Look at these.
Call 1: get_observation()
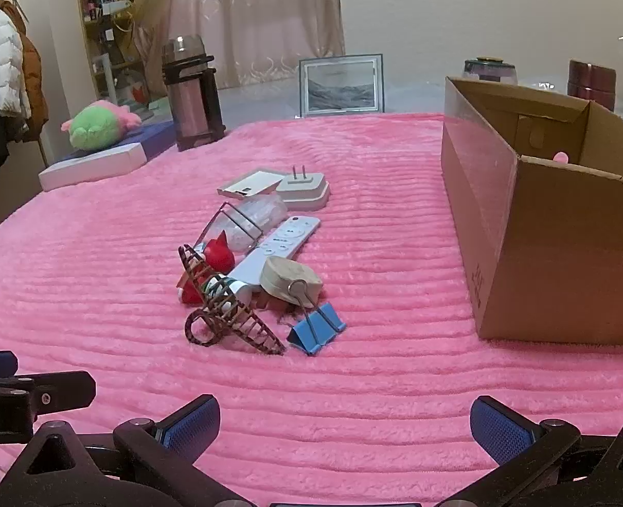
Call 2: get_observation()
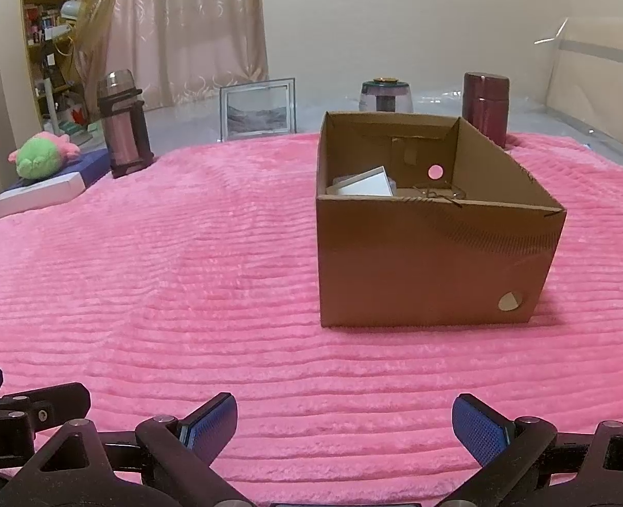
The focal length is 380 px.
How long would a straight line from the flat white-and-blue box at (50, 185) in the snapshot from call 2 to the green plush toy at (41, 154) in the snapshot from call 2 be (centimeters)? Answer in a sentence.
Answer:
That's roughly 12.2 centimetres.
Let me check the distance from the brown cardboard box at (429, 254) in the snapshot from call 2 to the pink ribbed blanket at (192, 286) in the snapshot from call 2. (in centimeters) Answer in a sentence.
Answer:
It comes to 28.4 centimetres.
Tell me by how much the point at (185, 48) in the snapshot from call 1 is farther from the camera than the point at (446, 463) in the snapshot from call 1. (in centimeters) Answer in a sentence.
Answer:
It's 60.1 centimetres deeper.
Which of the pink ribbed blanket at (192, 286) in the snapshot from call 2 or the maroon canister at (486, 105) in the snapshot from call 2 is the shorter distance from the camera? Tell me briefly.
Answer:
Closer: the pink ribbed blanket
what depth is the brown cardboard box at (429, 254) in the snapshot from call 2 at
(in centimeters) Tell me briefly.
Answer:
Approximately 30.7 centimetres.
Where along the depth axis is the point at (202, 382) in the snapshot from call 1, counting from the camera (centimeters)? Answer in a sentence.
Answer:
The depth is 25.9 centimetres.
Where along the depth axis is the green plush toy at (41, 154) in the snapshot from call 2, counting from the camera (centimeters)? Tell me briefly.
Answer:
Approximately 86.0 centimetres.
